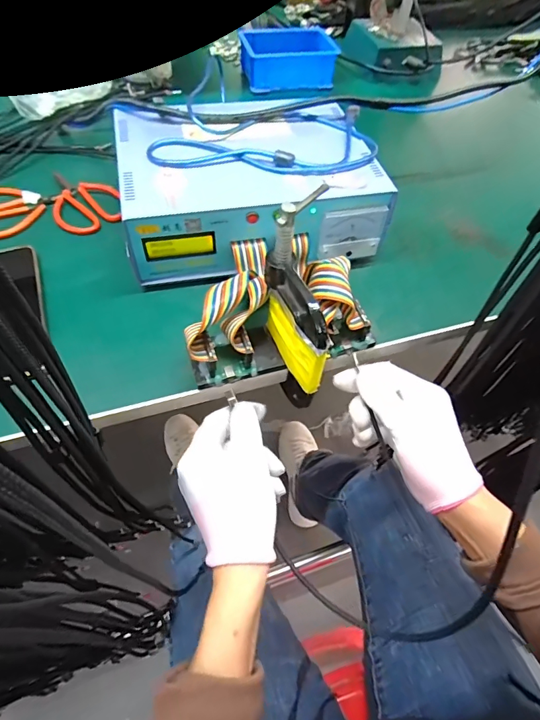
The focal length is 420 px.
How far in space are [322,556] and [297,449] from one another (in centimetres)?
26.6

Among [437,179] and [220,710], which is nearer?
[220,710]

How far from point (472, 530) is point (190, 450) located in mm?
226

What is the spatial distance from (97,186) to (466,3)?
1.026 metres

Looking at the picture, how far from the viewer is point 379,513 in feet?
1.792

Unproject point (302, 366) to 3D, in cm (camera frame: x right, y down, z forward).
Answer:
(2.6, 0.6, 33.6)

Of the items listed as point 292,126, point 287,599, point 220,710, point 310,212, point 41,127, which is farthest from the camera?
point 287,599

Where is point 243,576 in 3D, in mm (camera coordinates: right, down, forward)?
(-18, 147, 283)

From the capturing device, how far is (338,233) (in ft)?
1.373

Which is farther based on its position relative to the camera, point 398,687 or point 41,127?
point 41,127

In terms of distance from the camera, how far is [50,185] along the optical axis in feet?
1.663

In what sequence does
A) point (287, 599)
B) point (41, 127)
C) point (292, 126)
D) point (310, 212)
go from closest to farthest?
point (310, 212) < point (292, 126) < point (41, 127) < point (287, 599)

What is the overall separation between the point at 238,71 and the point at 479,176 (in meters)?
0.471

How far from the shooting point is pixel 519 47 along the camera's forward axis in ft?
2.692

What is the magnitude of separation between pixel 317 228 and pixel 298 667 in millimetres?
453

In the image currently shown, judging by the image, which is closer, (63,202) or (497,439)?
(63,202)

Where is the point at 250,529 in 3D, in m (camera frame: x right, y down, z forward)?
(-0.014, 0.121, 0.297)

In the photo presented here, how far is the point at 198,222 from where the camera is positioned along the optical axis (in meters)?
0.374

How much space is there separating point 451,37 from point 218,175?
31.75 inches

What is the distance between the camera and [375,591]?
50.4 cm

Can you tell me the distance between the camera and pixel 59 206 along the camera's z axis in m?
0.488

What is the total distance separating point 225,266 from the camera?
1.386 feet

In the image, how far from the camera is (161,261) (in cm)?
40.1
